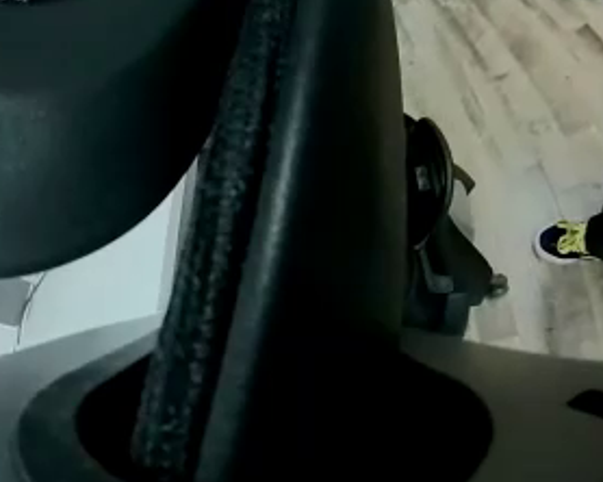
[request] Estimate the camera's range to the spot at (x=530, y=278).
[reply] Approximately 86.2 centimetres
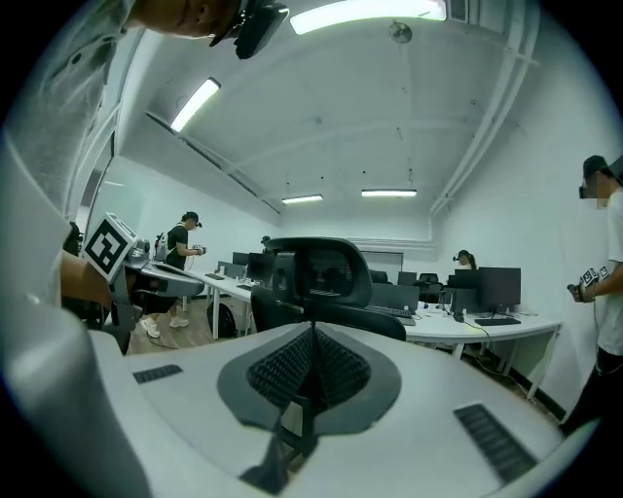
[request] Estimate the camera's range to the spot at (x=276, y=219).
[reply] Approximately 575.1 centimetres
